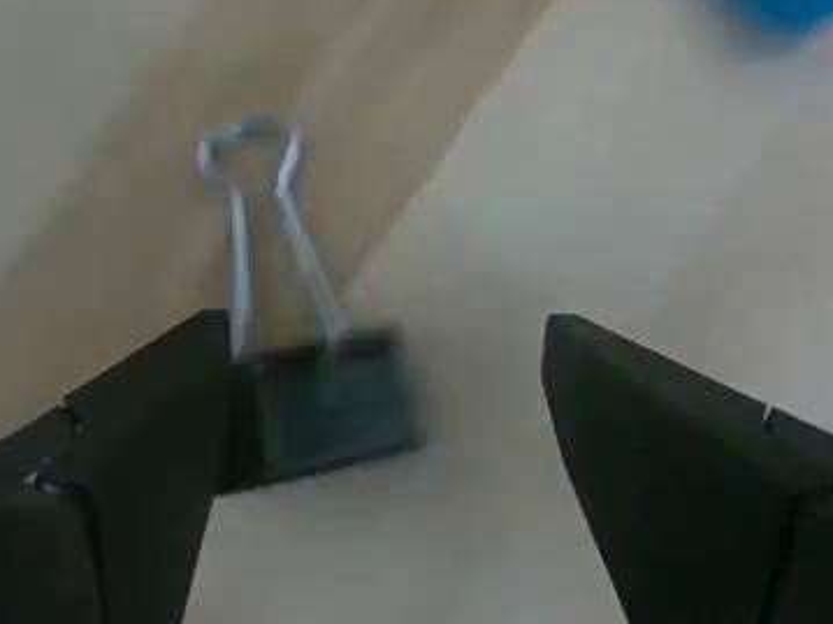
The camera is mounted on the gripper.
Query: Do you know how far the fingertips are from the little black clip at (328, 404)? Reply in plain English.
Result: It's 1.4 centimeters.
